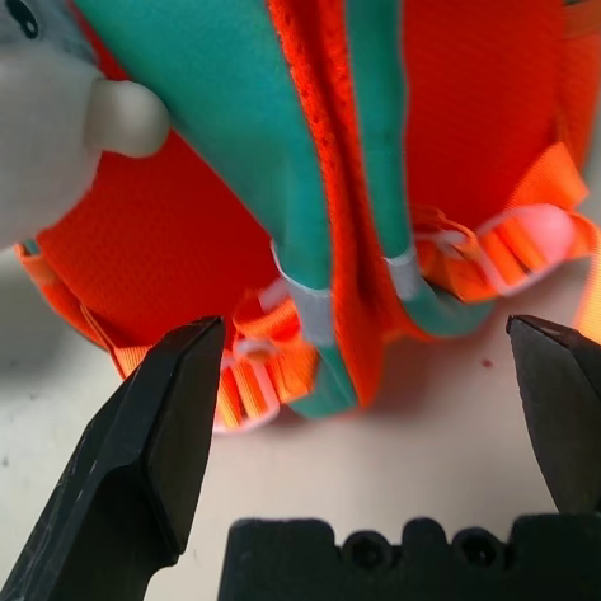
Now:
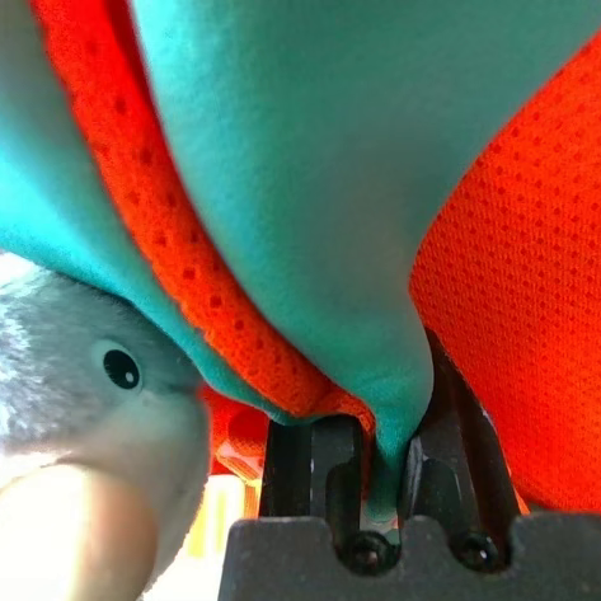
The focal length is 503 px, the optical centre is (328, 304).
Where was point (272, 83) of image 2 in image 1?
out of view
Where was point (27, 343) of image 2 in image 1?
out of view
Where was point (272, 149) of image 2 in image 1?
out of view
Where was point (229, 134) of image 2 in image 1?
out of view
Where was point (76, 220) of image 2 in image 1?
out of view
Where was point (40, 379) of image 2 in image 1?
out of view
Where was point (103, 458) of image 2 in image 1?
out of view
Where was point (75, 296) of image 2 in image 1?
out of view
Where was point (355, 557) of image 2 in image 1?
on the gripper
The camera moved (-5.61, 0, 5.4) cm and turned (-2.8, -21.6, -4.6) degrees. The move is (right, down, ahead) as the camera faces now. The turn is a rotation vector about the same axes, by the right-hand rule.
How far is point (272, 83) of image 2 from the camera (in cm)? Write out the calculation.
Same point in image 1: out of view, so can't triangulate
Depth by eye ≈ 5.3 cm
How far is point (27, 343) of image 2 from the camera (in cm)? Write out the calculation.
Same point in image 1: out of view, so can't triangulate
Depth by eye ≈ 6.8 cm
